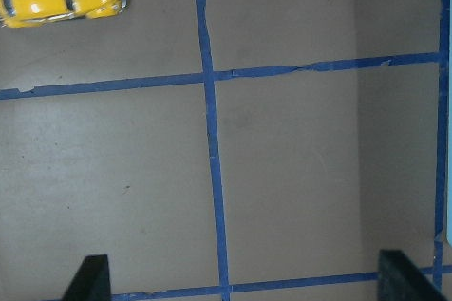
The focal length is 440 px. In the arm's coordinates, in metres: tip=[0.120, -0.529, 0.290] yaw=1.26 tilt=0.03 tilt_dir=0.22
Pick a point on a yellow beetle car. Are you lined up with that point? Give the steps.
Yellow beetle car: pixel (26, 1)
Where the gripper would land: (215, 120)
Gap right in the image: about -0.173 m
Gap up in the image: about 0.119 m
Image right, in the arm's axes = (cos(yaw), sin(yaw)) = (cos(1.26), sin(1.26)) = (0.306, 0.952)
Image up, in the arm's axes = (-sin(yaw), cos(yaw)) = (-0.952, 0.306)
Move = gap right * image right + gap up * image up = -0.173 * (0.306, 0.952) + 0.119 * (-0.952, 0.306) = (-0.166, -0.128) m
New position = tip + move = (0.120, -0.529) + (-0.166, -0.128) = (-0.046, -0.657) m
Distance to move = sqrt((-0.166)^2 + (-0.128)^2) = 0.210 m
Lined up (within 0.02 m)? 0.210 >= 0.02, so no
